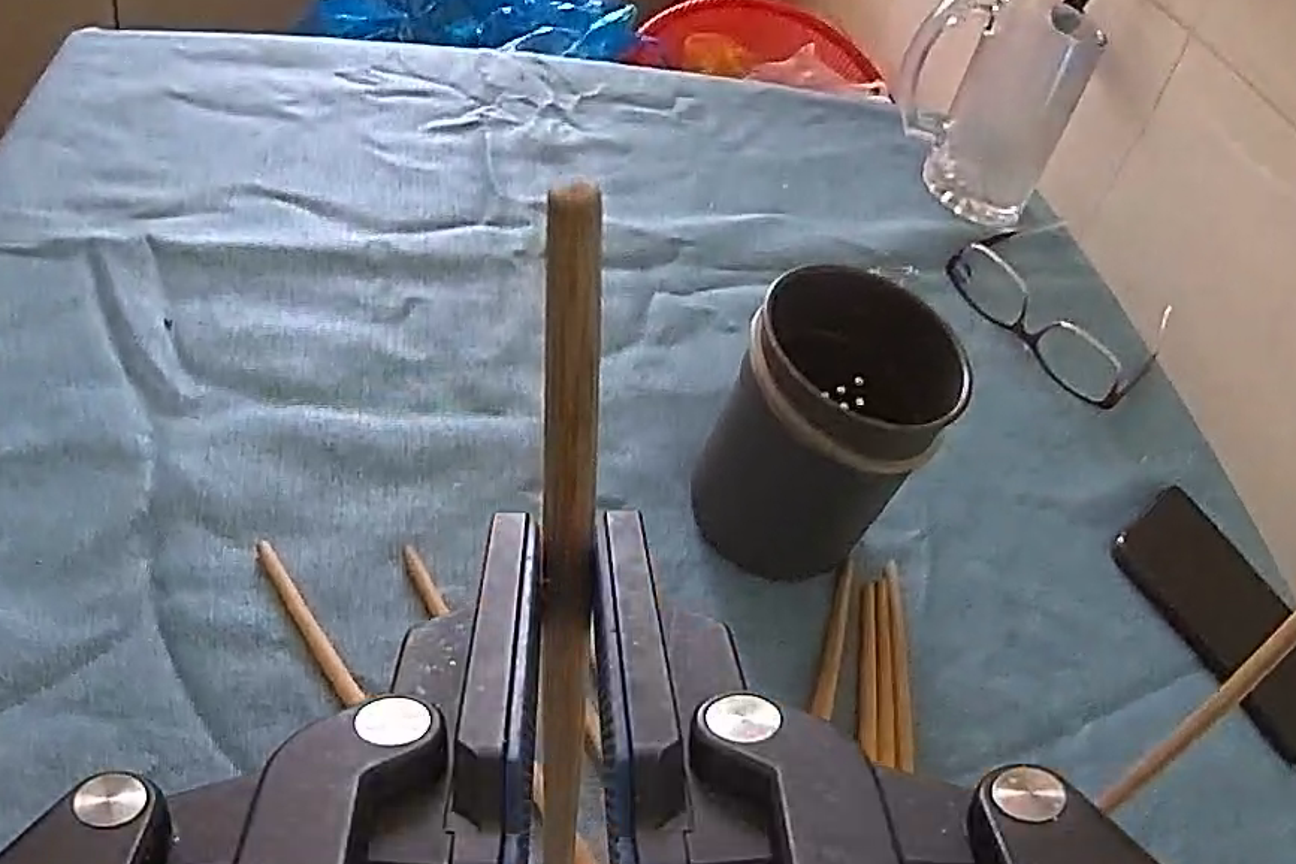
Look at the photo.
Operator: Compute the real length of the dark utensil cup. Roughly is fine.
Robot: 13 centimeters
Operator: Please tell me the depth of the dark utensil cup as seen from the camera. Roughly is fine.
Robot: 34 centimeters
Operator: Let me check the distance from the dark utensil cup located at x=827, y=334 to the blue cloth located at x=238, y=286. Roughly is fine.
Robot: 26 centimeters
